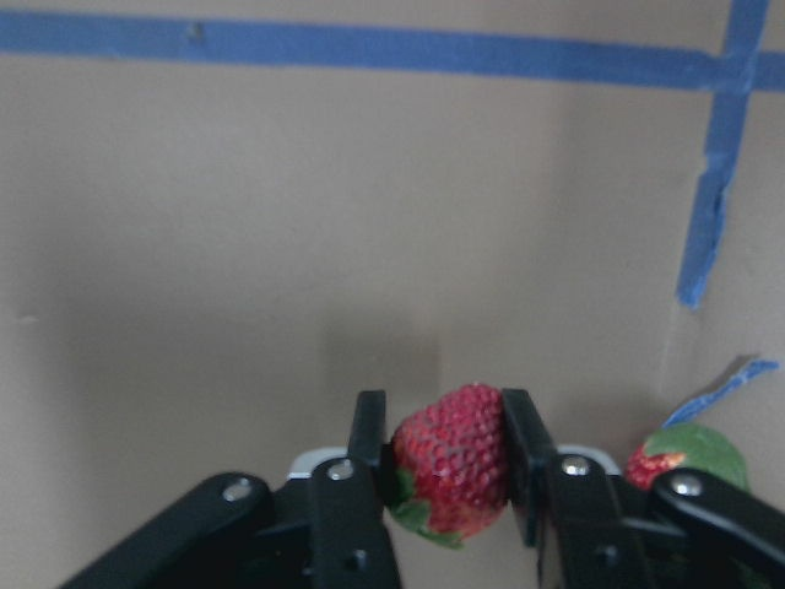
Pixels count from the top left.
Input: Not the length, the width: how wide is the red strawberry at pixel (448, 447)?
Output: 1.0 inches.
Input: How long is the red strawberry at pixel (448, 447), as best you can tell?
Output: 1.5 inches.
